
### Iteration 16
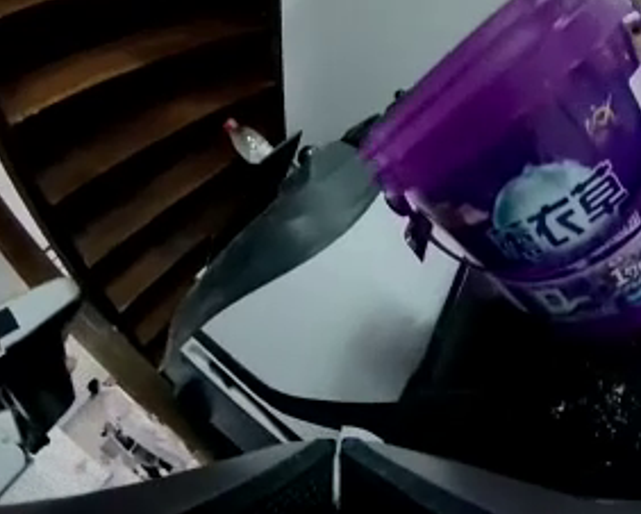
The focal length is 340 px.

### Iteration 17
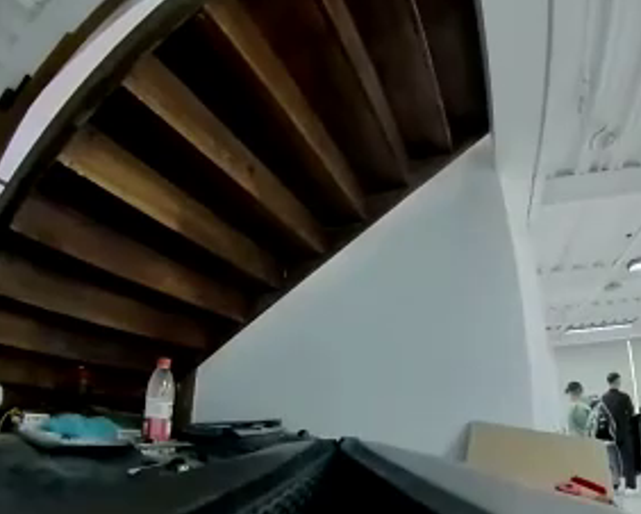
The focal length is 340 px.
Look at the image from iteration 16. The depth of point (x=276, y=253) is 18 in.
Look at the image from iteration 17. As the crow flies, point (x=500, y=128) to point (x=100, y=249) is 66 in.
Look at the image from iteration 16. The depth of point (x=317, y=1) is 51 in.
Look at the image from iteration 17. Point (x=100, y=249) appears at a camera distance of 43 in.
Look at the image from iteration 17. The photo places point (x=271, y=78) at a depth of 39 in.
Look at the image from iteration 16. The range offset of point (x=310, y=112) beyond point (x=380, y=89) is 9 in.
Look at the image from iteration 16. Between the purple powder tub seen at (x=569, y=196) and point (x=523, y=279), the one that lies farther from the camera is point (x=523, y=279).
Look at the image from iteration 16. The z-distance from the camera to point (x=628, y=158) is 4 in.
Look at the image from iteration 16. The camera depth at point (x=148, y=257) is 56 in.
